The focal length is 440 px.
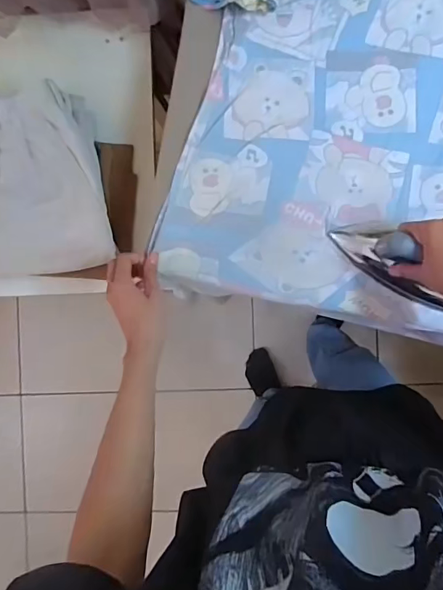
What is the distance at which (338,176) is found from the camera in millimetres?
614

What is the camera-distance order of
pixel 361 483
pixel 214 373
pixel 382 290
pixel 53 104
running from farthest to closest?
pixel 214 373 → pixel 53 104 → pixel 382 290 → pixel 361 483

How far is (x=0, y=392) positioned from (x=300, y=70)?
1517 mm

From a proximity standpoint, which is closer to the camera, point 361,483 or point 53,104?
point 361,483

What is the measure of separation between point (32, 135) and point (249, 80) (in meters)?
0.341

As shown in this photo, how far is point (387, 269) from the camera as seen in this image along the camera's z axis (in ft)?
1.952

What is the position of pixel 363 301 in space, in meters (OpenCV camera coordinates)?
(0.199, 0.008, 0.612)

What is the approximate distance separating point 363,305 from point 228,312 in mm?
878

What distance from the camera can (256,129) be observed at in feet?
2.056

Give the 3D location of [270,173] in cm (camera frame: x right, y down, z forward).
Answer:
(7.0, -17.3, 62.4)

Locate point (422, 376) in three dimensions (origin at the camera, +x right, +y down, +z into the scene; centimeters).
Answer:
(65.1, 26.2, 141.7)

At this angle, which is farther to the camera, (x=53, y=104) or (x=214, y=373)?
(x=214, y=373)

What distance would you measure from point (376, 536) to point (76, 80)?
2.773 ft

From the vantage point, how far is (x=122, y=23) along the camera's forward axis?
74.3cm

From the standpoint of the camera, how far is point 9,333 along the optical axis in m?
1.592

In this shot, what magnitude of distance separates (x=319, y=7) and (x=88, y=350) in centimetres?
146.9

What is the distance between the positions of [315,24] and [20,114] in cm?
46.0

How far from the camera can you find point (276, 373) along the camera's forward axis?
59.42 inches

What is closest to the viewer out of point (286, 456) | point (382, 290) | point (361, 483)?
point (361, 483)

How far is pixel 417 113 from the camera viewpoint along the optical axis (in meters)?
0.609

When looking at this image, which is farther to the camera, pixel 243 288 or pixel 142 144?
pixel 142 144

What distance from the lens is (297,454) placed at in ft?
1.533

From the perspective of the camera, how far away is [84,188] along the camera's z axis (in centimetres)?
69.4
